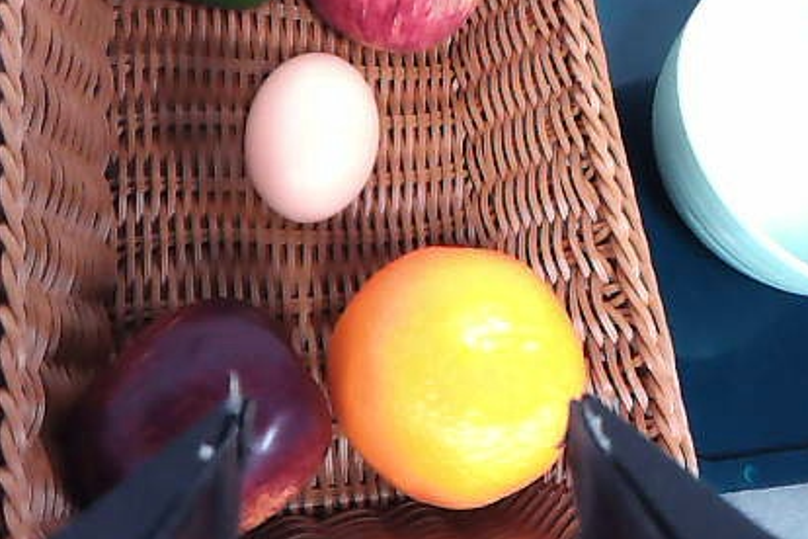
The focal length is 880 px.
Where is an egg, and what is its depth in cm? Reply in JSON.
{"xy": [313, 125], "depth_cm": 28.0}
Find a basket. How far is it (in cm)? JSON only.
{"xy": [118, 213], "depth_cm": 29.3}
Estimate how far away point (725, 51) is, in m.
0.377
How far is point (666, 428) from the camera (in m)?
0.269
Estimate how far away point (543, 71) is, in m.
0.320
